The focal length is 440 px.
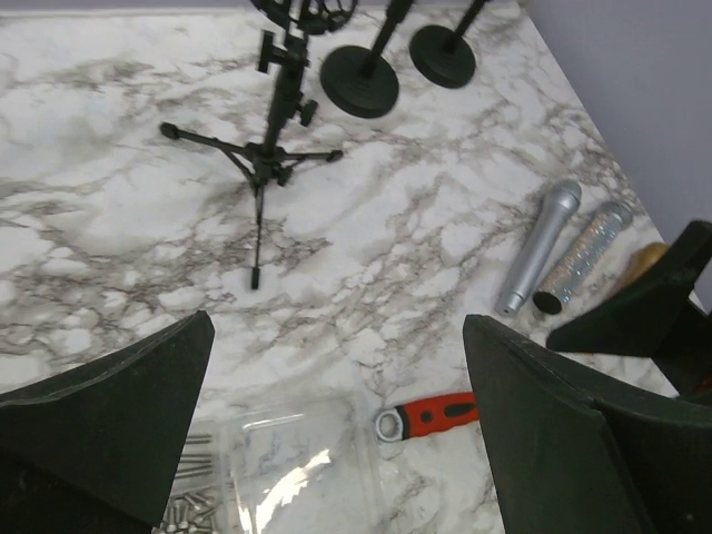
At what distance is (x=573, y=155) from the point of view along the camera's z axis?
27.39 inches

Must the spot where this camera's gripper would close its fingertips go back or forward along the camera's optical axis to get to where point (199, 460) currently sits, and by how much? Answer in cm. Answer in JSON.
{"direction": "forward", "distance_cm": 21.5}

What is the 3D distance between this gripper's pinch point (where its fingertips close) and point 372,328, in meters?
0.321

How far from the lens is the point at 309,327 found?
1.452 feet

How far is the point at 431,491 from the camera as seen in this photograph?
431mm

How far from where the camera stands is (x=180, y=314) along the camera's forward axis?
1.319 ft

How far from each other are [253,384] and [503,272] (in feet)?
1.117

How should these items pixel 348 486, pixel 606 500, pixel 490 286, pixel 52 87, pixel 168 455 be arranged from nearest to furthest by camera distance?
pixel 606 500
pixel 168 455
pixel 348 486
pixel 52 87
pixel 490 286

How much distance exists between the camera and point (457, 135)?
615 mm

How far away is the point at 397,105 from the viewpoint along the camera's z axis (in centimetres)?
59.2

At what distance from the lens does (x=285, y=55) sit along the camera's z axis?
0.301 m

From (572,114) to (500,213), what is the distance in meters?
0.291

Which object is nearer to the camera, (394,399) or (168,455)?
(168,455)

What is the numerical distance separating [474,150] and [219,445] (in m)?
0.493

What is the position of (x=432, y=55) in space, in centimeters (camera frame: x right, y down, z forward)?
(10.7, -31.6, 63.0)

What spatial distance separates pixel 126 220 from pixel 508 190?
483mm

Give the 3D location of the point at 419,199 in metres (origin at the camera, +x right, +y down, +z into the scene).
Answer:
(0.077, -0.092, 0.551)

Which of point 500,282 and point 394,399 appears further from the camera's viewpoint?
point 500,282

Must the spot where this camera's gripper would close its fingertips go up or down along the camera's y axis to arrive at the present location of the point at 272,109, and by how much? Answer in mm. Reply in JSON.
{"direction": "up", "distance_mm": 149}

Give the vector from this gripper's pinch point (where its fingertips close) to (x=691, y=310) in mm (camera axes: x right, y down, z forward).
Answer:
(219, 6, 126)

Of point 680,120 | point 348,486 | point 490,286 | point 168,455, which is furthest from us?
point 680,120

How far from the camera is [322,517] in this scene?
387mm

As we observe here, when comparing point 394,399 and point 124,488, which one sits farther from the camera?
point 394,399

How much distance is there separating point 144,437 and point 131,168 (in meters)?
0.401

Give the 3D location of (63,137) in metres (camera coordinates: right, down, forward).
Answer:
(-0.286, -0.131, 0.418)

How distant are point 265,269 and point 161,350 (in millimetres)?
338

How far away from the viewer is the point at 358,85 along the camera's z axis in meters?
0.556
